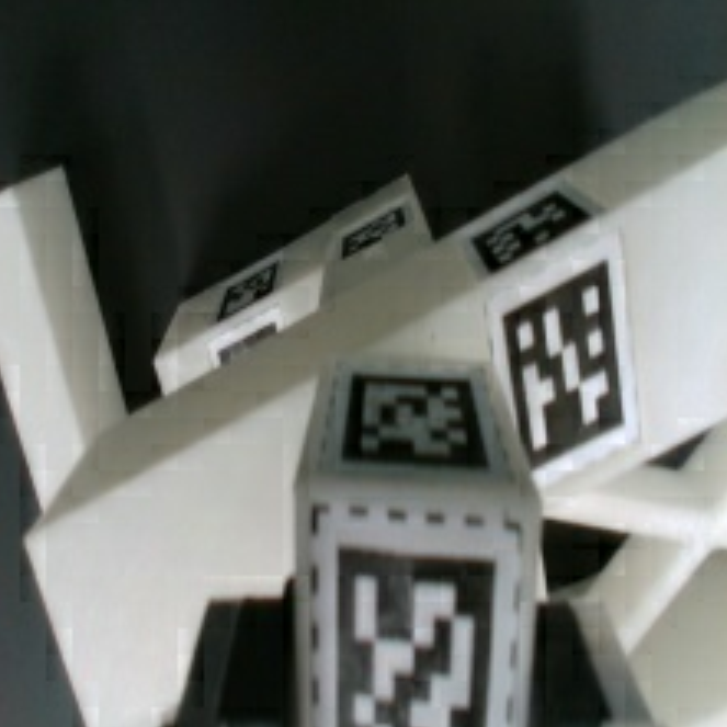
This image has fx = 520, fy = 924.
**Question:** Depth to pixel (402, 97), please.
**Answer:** 0.187 m

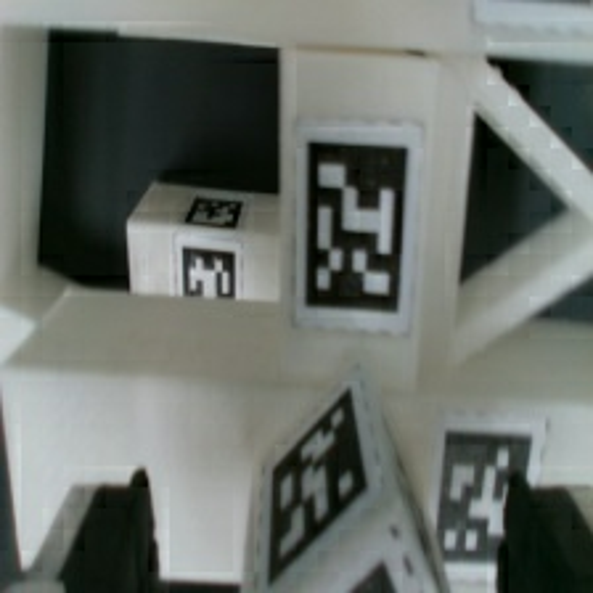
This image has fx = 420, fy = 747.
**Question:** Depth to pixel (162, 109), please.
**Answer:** 0.181 m

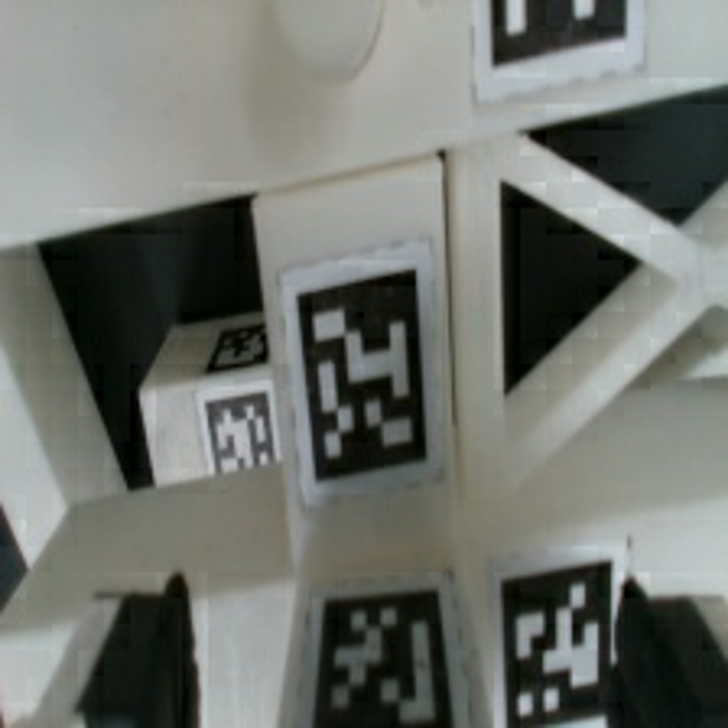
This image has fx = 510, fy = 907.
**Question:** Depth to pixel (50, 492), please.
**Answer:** 0.167 m

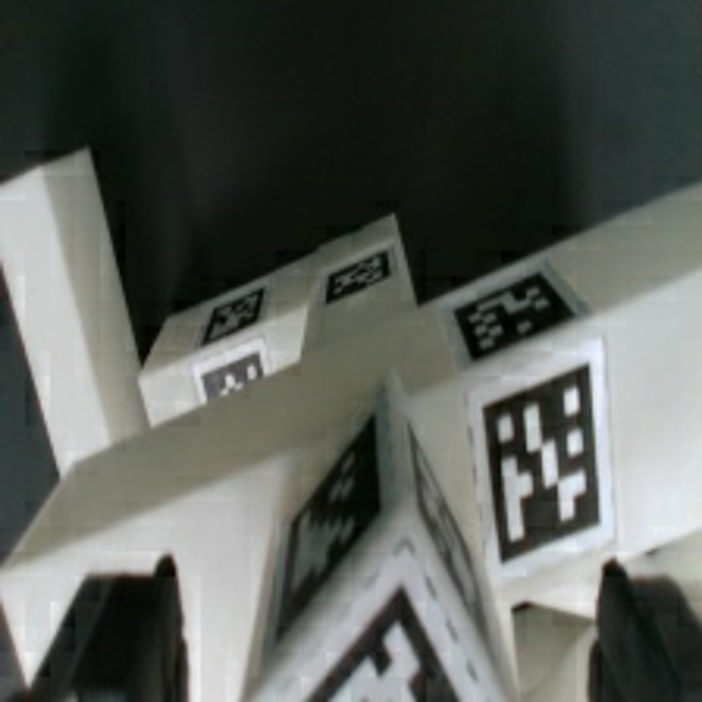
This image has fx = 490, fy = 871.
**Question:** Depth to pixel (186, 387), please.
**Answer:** 0.164 m

